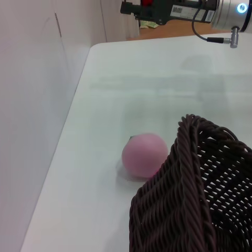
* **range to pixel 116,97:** 617 millimeters
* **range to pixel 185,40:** 763 millimeters
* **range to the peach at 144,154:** 427 millimeters
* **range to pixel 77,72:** 657 millimeters
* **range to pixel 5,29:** 372 millimeters
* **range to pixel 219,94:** 588 millimeters
